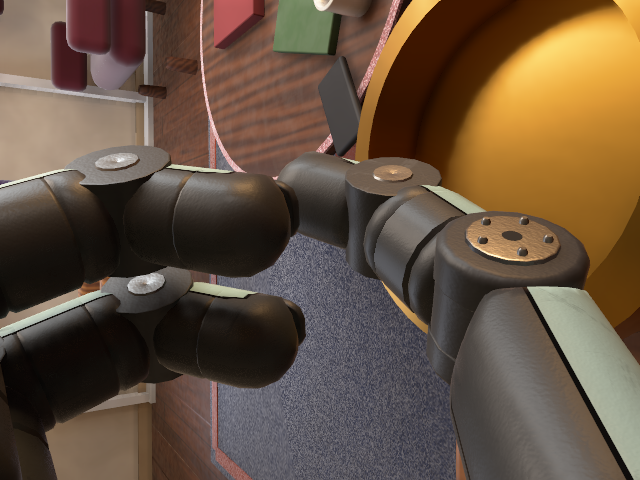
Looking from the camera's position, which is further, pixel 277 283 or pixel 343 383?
pixel 277 283

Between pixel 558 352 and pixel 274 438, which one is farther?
pixel 274 438

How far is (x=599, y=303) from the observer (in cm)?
14.7

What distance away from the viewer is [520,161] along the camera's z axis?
200mm

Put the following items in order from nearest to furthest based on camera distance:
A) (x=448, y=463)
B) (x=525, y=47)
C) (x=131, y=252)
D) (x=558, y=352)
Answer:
(x=558, y=352) < (x=131, y=252) < (x=525, y=47) < (x=448, y=463)

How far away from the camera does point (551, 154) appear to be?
189 mm

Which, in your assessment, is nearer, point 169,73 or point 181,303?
point 181,303

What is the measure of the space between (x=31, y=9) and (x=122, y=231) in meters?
4.432

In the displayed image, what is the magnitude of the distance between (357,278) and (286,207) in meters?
1.657

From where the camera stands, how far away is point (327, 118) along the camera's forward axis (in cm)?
107.8

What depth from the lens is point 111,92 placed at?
3.896m

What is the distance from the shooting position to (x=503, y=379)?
2.84 inches

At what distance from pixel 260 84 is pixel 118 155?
52.79 inches

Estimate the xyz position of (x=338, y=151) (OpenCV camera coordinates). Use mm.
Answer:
(37, -177, 1045)

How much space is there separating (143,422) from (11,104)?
99.65 inches

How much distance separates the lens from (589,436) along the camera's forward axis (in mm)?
60

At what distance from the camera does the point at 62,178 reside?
0.098 metres

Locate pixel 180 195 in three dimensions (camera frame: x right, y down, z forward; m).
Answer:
(-0.026, -0.008, 0.097)

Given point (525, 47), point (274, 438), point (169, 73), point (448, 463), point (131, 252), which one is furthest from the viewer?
point (169, 73)

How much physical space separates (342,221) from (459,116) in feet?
0.389

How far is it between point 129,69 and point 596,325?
3368mm

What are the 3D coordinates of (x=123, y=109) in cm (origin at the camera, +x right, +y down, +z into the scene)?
(-151.5, -100.6, 403.7)

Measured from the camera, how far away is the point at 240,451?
8.500ft
